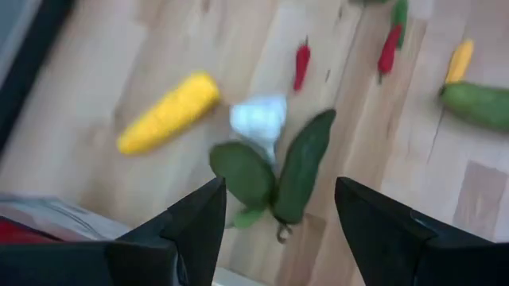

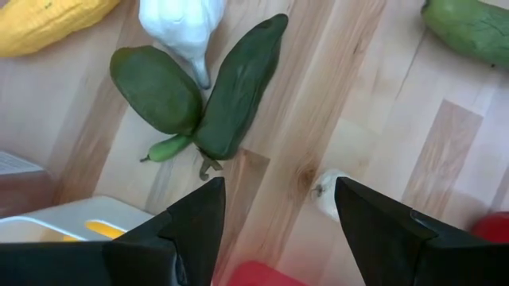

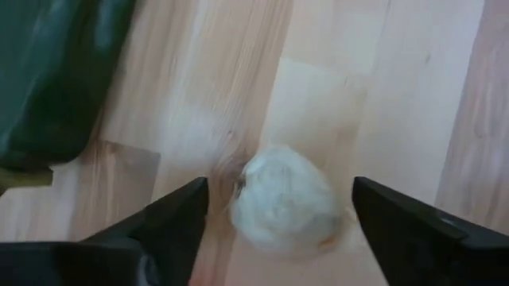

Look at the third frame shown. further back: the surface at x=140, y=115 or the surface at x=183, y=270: The surface at x=140, y=115.
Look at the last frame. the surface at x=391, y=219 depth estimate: 8.0 cm.
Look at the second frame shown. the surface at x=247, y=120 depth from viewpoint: 20.1 cm.
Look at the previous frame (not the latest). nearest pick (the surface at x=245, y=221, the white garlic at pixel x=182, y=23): The white garlic at pixel x=182, y=23.
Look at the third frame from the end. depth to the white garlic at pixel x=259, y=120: 23.7 cm.
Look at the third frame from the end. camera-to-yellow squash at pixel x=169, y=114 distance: 25.3 cm.
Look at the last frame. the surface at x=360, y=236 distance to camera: 12.3 cm.
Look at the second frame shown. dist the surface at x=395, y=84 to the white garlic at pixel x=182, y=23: 19.1 cm.
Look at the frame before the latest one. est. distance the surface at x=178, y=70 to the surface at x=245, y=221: 14.0 cm.
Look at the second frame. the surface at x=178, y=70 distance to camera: 18.6 cm.
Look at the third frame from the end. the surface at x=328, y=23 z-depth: 30.1 cm.
